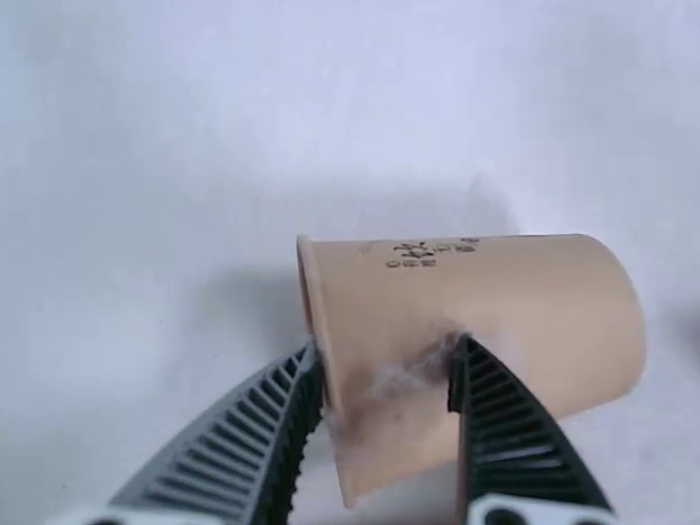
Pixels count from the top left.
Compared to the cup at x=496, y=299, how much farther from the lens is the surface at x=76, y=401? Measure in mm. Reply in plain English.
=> The depth gap between the cup at x=496, y=299 and the farther surface at x=76, y=401 is 34mm.
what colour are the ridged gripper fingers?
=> dark grey to black
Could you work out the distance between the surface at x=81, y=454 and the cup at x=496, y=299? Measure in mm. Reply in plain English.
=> The direct distance between the surface at x=81, y=454 and the cup at x=496, y=299 works out to 142mm.
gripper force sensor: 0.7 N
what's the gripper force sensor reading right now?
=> The gripper force sensor reads 0.7 N.
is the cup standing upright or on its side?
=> The cup is lying on its side.
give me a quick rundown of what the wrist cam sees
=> A tan cup with small dark printing is on a plain whitish surface. Two dark ridged gripper fingers come in from the bottom of the frame, close to the cup's rim end. The rest of the view is mostly empty, with soft shadows.
